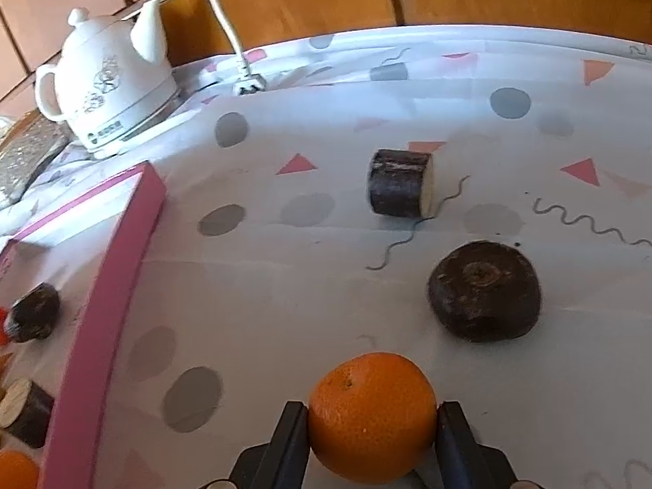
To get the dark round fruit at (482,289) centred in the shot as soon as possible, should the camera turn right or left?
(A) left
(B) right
B
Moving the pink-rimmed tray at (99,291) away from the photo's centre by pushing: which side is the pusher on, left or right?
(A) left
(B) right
B
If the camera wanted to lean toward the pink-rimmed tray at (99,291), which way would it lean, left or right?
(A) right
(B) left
B
